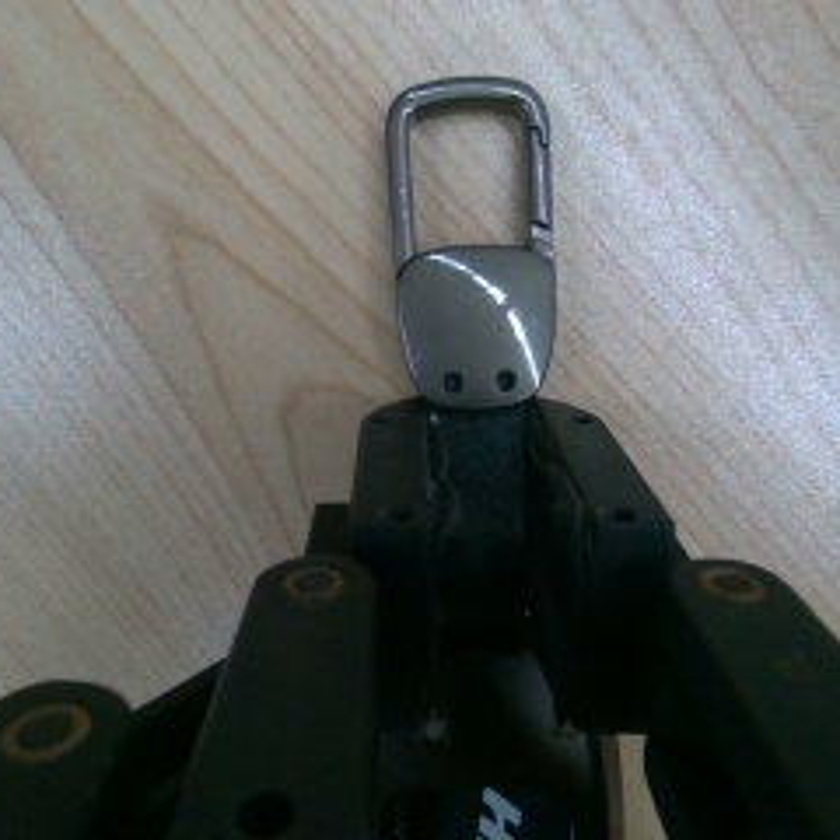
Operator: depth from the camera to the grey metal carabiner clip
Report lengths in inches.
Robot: 3.3 inches.
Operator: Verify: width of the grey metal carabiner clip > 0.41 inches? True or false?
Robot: True.
